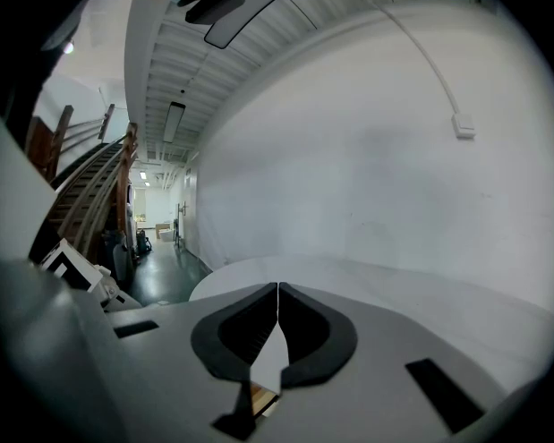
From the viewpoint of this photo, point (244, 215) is 107 cm away.
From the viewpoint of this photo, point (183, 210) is 283 cm away.
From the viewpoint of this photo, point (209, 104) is 148 cm away.
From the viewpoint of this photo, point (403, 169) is 36 cm away.
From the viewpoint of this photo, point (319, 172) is 61 cm away.
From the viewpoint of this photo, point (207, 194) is 170 cm away.
